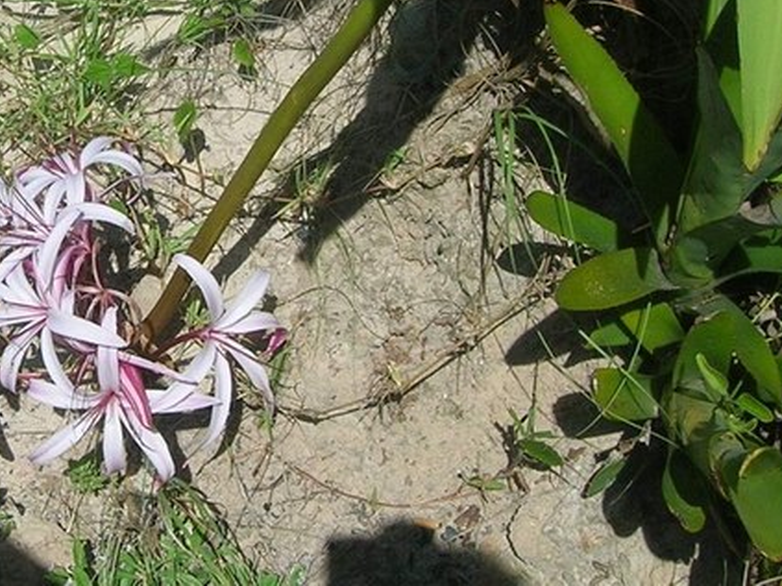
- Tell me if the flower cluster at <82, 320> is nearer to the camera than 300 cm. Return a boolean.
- true
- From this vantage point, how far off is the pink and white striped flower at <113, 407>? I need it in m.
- It's roughly 2.080 m from the lens.
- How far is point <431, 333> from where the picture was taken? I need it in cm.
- I'd say 229.8 cm.
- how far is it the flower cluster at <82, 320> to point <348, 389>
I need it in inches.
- Estimated: 15.0 in.
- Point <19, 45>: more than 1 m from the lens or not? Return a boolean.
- true
